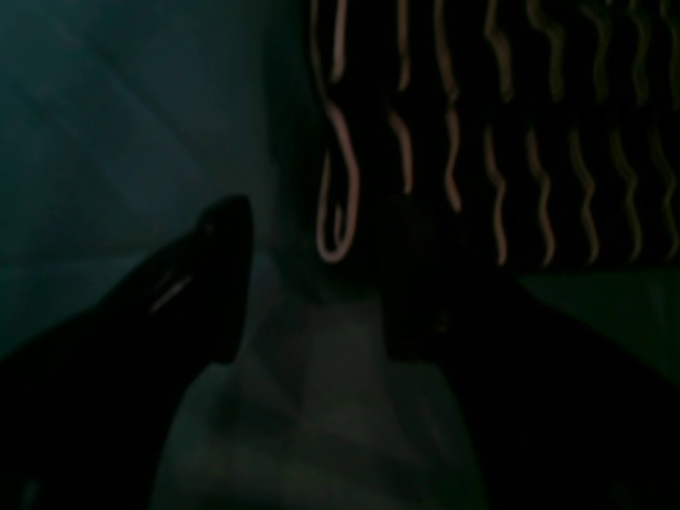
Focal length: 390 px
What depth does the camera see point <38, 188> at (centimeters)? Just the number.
12.7
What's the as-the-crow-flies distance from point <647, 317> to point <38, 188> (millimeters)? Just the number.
284
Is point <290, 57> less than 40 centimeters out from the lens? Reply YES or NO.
YES
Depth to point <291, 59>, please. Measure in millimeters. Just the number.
157
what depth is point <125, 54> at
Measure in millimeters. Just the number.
139
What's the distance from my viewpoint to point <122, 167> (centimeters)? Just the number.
13.6
